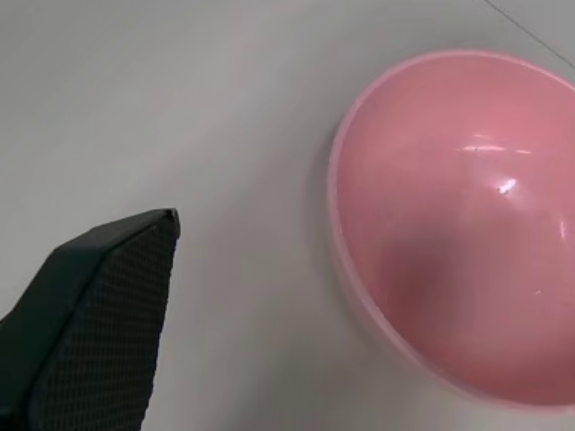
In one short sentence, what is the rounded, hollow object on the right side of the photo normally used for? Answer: It is normally used for holding or serving food.
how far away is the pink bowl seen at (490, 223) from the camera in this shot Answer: Approximately 255 millimetres
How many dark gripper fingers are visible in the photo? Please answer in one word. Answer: One
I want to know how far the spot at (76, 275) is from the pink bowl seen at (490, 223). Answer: Approximately 213 millimetres
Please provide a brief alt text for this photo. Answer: Glossy empty pink bowl beside a dark gripper finger
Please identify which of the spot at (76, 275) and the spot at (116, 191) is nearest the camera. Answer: The spot at (76, 275)
